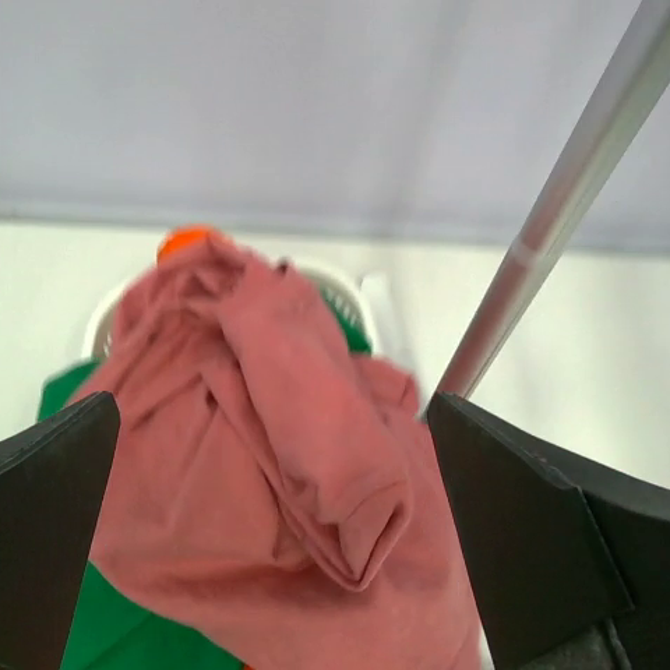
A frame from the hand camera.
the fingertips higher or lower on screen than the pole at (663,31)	lower
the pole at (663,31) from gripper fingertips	17.2cm
